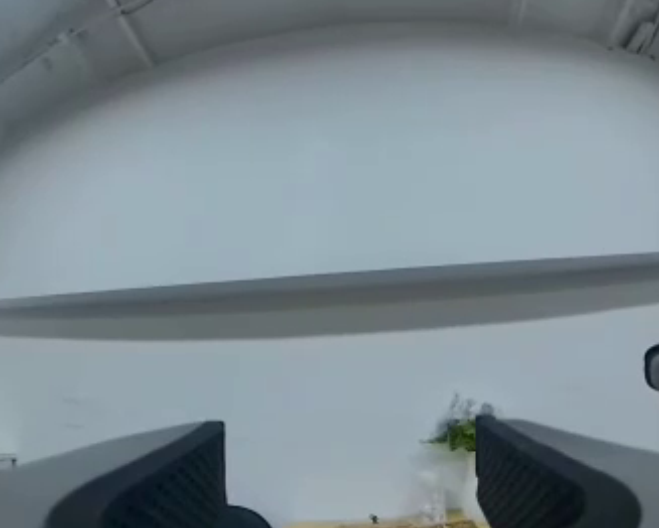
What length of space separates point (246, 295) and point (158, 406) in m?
0.515

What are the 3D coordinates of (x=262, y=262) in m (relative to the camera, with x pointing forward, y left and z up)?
(0.938, 0.207, 0.004)

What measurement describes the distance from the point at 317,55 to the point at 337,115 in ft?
1.830

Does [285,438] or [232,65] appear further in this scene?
[232,65]

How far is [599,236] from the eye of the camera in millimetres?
812

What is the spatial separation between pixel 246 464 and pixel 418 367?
622mm

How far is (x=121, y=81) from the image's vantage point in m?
1.727

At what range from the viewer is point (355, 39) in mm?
1482

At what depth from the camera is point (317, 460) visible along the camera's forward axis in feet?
2.665

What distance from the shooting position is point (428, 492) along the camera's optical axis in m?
0.650

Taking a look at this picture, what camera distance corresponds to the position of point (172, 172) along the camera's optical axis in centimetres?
119.8

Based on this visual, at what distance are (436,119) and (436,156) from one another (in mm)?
211

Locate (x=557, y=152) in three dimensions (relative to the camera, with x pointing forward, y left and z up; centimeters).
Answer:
(98.7, -89.4, 45.7)

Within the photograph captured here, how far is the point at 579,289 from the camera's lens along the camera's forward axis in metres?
0.910

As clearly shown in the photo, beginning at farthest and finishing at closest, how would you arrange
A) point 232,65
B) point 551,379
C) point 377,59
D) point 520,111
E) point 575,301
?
point 232,65, point 377,59, point 520,111, point 575,301, point 551,379

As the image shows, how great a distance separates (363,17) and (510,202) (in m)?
1.469

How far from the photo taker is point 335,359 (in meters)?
0.943

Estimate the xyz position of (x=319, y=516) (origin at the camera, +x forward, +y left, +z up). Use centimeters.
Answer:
(73.5, 4.1, -74.4)

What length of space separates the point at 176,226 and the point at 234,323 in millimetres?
414

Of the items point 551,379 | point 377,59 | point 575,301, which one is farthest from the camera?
point 377,59

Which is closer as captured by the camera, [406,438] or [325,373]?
[406,438]

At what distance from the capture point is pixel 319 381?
0.919 metres

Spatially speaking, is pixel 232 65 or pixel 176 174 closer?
pixel 176 174
